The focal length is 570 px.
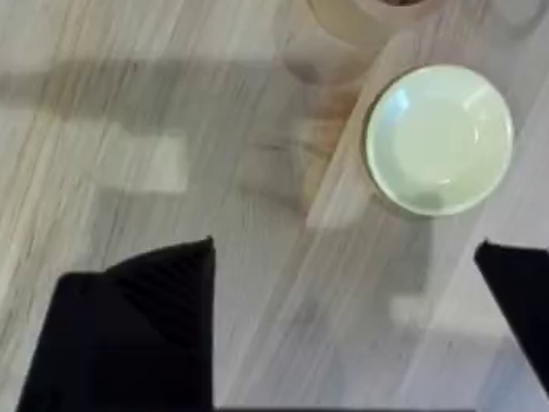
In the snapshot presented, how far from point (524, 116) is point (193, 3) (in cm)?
19.1

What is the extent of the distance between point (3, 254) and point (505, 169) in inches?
10.83

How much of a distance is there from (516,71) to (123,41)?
213mm

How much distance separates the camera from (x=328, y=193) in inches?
12.68

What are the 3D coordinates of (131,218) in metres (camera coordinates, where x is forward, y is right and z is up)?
(0.307, -0.078, -0.007)

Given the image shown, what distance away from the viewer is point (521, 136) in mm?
335

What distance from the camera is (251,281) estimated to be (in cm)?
32.2

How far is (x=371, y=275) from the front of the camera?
1.087 ft

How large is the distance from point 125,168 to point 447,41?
18.6 cm

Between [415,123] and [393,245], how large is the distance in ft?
0.223

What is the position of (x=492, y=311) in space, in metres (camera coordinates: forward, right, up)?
(0.345, 0.125, -0.061)

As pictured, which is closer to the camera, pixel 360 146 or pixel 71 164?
pixel 71 164

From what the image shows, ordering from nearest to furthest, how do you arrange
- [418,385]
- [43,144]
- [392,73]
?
[43,144], [392,73], [418,385]

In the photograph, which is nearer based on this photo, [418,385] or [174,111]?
[174,111]

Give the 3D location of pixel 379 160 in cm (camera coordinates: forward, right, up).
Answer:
(31.5, 5.5, 2.4)

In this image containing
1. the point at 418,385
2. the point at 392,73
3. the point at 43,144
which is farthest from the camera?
the point at 418,385

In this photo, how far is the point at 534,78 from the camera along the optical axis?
1.088 ft

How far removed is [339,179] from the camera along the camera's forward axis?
32.2 centimetres

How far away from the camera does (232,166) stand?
0.312m

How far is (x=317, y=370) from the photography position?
13.14 inches

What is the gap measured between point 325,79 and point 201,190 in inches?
3.53

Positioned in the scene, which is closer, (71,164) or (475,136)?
(71,164)

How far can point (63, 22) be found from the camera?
0.290 m
